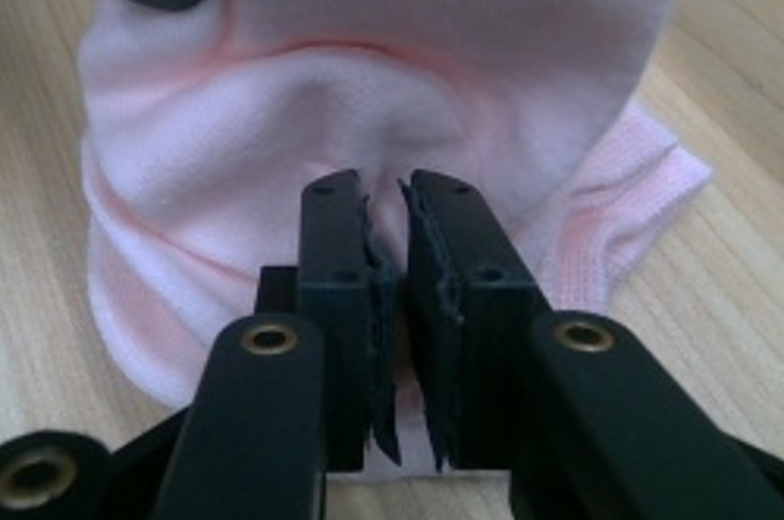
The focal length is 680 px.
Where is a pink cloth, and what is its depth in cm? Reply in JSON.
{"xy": [431, 32], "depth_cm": 7.8}
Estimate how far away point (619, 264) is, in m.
0.12
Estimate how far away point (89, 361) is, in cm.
10.8
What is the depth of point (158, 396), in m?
0.10
